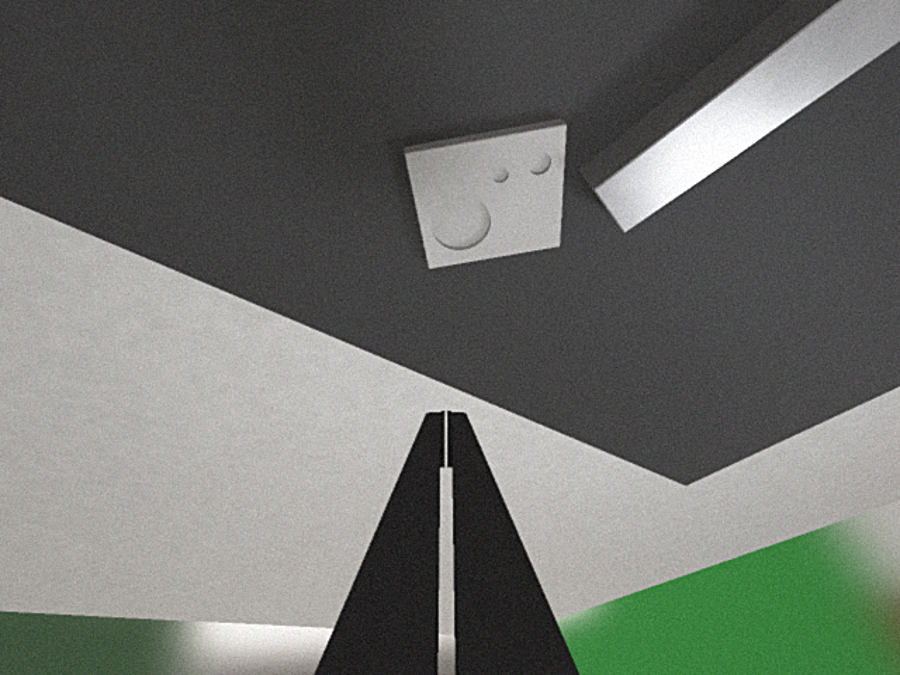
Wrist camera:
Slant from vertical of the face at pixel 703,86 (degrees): 0 deg
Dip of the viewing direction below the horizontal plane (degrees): 45 deg
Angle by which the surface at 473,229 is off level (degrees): 0 deg
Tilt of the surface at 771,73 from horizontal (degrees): 0 deg
